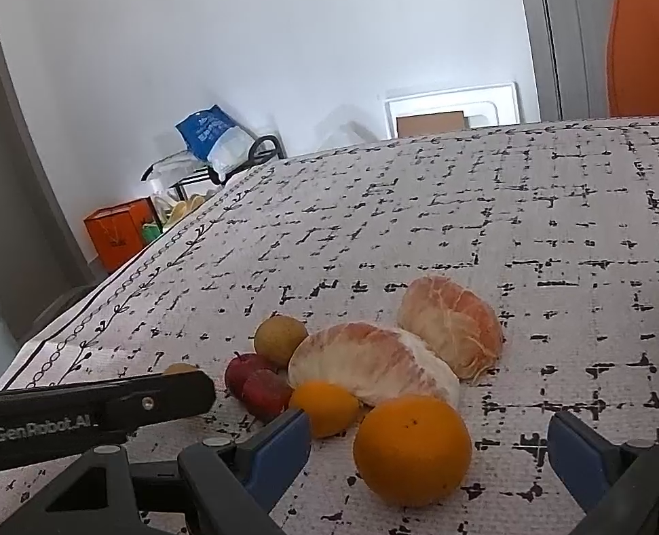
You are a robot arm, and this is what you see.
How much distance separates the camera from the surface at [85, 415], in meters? 0.139
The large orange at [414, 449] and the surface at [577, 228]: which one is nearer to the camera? large orange at [414, 449]
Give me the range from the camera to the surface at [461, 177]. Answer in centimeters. 39.3
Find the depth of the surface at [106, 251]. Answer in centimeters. 252.9
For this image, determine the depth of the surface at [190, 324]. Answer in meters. 0.318
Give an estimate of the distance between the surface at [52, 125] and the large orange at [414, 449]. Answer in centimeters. 280.8
